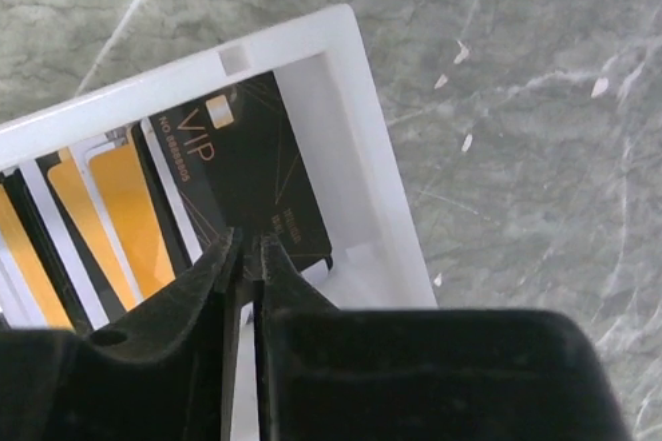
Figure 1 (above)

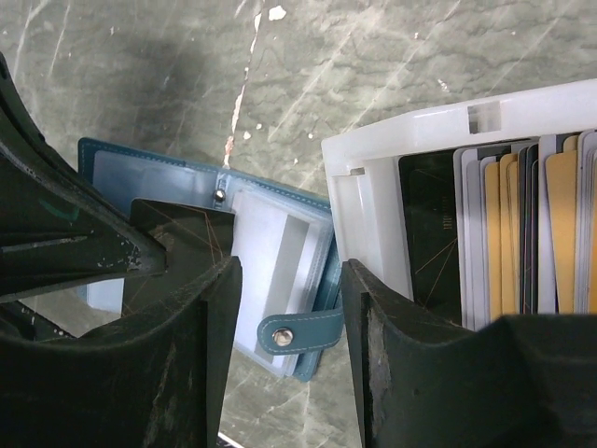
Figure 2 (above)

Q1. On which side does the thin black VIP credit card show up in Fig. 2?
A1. right

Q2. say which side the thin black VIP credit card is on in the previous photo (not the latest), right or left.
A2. left

